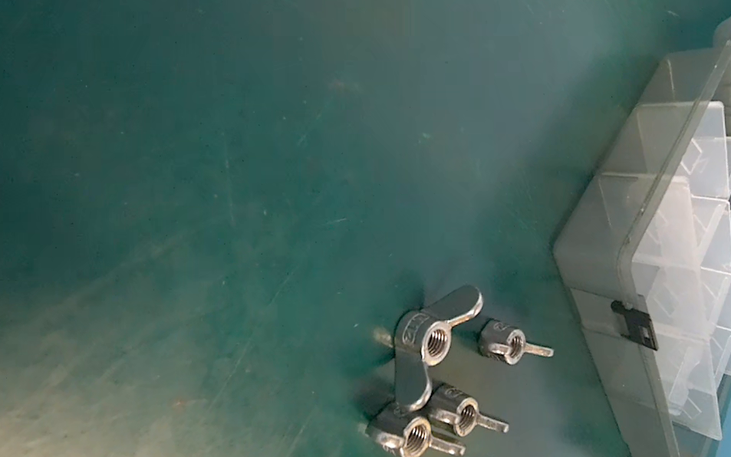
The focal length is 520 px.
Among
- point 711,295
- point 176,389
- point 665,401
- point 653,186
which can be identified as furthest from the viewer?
point 711,295

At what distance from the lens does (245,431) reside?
175 millimetres

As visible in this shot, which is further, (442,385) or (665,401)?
(665,401)

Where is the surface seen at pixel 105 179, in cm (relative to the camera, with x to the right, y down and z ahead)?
(-6.2, -1.1, 14.1)

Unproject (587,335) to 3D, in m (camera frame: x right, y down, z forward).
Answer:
(0.144, 0.066, 0.312)

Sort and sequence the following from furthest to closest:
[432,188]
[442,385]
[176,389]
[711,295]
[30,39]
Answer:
[711,295]
[442,385]
[432,188]
[176,389]
[30,39]

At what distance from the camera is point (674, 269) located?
27.7cm

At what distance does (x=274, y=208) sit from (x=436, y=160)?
0.242 ft

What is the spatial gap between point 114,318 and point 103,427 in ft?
0.089

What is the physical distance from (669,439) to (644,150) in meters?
0.196

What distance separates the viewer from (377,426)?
19.1cm

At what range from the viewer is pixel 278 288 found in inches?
6.89

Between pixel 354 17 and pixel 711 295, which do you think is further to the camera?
pixel 711 295

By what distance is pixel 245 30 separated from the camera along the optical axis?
6.15 inches

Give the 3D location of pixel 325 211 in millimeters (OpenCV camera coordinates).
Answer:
(-12, -5, 182)

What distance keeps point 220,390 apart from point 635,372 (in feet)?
0.841

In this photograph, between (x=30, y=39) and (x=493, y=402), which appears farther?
(x=493, y=402)

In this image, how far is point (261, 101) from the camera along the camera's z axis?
162mm

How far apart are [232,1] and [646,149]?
0.240 m

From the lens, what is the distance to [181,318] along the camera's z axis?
158 millimetres

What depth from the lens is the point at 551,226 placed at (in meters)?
0.275

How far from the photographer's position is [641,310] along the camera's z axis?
25.6 centimetres

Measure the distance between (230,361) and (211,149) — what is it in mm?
61
